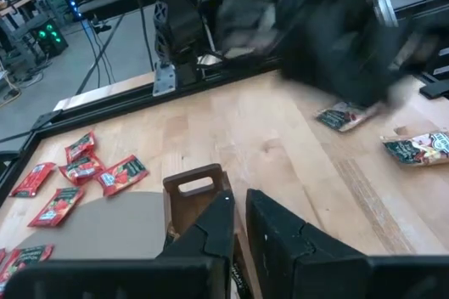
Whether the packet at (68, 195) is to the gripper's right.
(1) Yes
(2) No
(2)
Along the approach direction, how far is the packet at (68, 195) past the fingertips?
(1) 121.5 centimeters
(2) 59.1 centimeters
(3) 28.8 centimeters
(3)
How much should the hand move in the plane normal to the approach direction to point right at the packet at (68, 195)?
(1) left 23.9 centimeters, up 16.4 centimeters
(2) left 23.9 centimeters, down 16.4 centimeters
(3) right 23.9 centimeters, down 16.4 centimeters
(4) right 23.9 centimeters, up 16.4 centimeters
(2)
